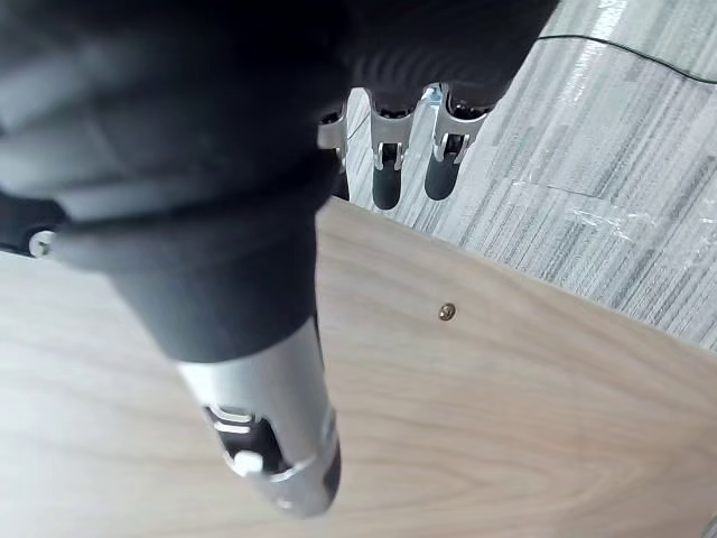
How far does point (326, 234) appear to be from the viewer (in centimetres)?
12.6

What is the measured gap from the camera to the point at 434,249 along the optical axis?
0.477 feet

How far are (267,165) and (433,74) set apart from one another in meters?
0.047

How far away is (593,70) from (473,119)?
2.922ft

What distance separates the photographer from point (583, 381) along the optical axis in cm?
20.9

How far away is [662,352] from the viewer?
23.3 centimetres

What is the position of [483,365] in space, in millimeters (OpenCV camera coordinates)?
(69, 44, 176)

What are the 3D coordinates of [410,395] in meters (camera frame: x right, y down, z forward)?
(0.029, 0.055, 0.164)

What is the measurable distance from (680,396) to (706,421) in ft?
0.241

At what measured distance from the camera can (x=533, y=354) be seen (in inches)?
7.36

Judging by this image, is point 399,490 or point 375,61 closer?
point 375,61

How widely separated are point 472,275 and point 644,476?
274mm

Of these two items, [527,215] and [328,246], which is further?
[527,215]

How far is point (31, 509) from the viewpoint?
0.115m

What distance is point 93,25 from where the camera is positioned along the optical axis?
34mm

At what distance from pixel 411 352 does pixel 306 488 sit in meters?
0.090

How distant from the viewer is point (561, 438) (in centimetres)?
21.7

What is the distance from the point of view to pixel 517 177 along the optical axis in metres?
0.867

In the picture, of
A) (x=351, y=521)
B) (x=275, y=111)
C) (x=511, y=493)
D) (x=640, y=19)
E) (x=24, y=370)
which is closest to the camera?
(x=275, y=111)

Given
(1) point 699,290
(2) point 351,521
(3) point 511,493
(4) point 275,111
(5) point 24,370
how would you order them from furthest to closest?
1. (1) point 699,290
2. (3) point 511,493
3. (2) point 351,521
4. (5) point 24,370
5. (4) point 275,111

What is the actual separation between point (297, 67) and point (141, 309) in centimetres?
4.3

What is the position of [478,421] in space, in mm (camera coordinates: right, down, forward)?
(71, 78, 186)

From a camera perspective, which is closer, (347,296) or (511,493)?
(347,296)
